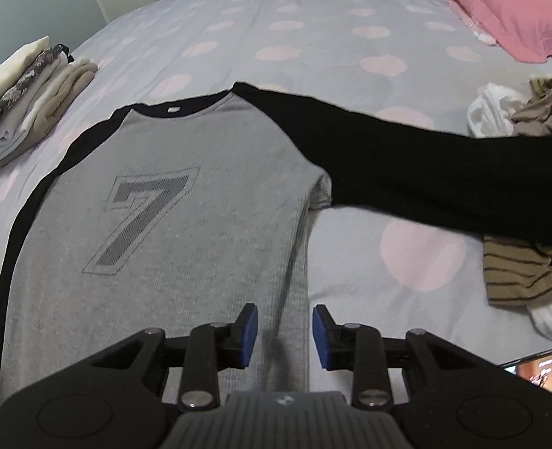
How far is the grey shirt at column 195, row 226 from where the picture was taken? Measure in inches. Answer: Estimated at 10.0 in.
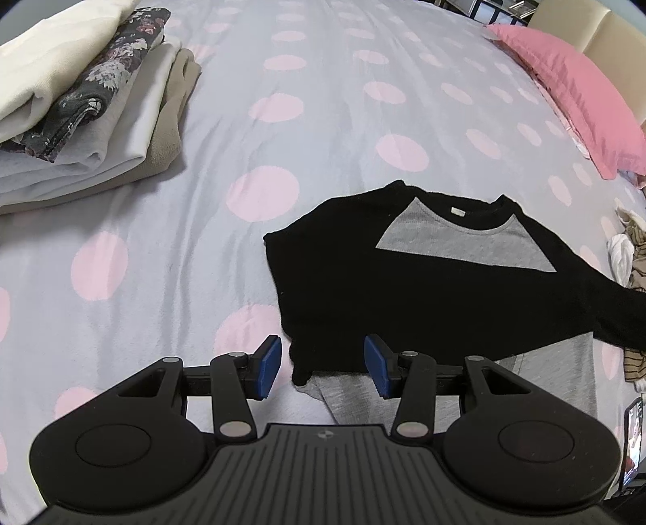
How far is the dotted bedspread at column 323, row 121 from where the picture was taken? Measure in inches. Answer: Estimated at 13.9 in.
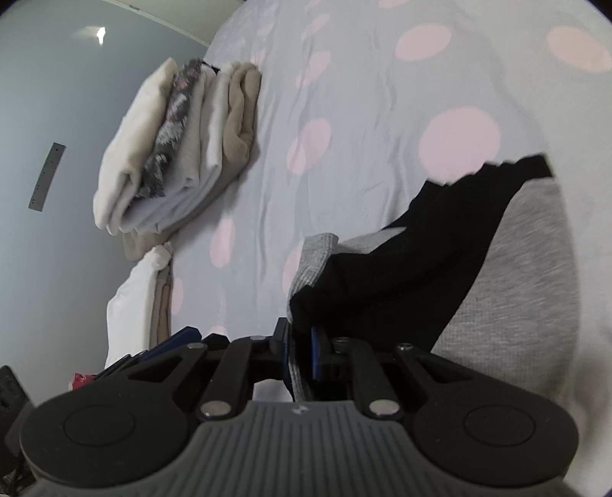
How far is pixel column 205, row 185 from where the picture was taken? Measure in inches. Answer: Estimated at 15.3 in.
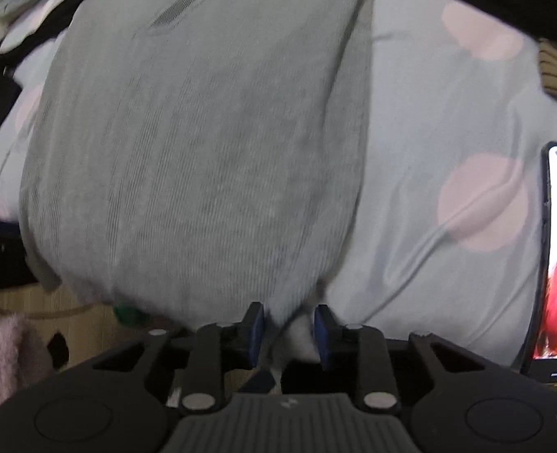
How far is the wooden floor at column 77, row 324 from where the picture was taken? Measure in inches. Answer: Estimated at 32.0 in.
